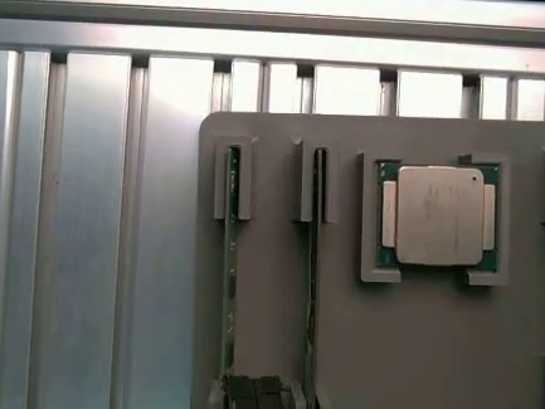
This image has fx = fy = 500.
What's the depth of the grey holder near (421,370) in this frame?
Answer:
It's about 23 cm away.
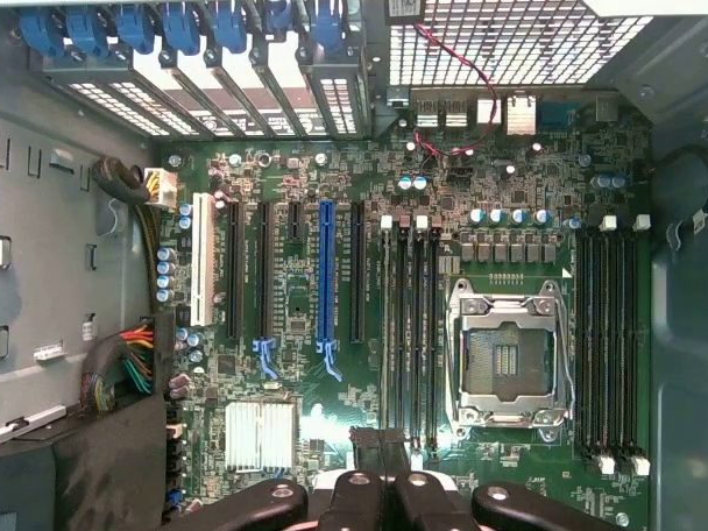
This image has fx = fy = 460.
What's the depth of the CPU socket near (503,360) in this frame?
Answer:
It's about 29 cm away.
